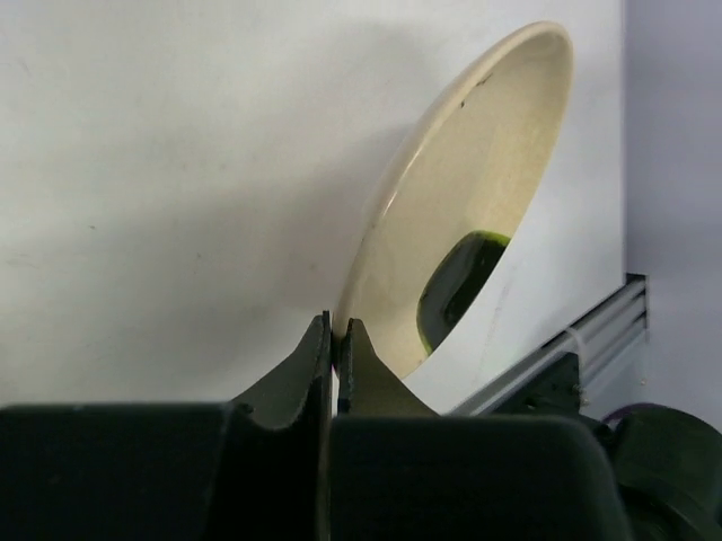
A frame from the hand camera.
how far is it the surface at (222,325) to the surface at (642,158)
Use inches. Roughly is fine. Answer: I'd say 19 inches.
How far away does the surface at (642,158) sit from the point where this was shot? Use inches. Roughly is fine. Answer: The depth is 19 inches.
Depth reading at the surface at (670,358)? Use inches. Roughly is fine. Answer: Approximately 21 inches.
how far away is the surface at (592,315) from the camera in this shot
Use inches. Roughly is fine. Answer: Its depth is about 18 inches.
